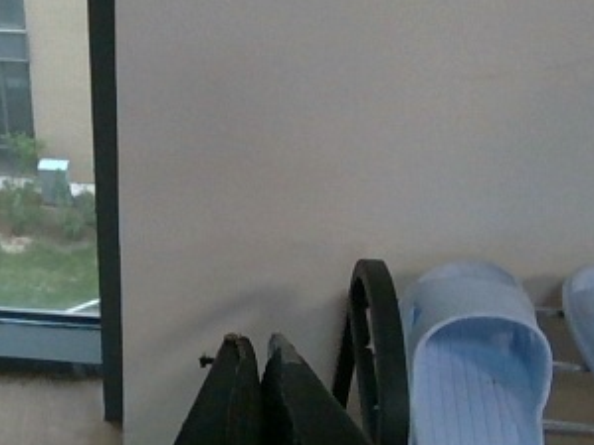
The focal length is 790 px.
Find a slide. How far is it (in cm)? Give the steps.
Location: (480, 398)
Edge pixels: (408, 407), (545, 403)
Size in the image = √((545 − 408)² + (407 − 403)²) = 137 px
Actual size ≈ 8.7 cm
Depth = focal length × actual size ÷ size in the image = 790 × 8.7 ÷ 137 = 50.2 cm
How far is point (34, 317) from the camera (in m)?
1.263
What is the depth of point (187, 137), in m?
0.597
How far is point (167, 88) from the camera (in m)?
0.576
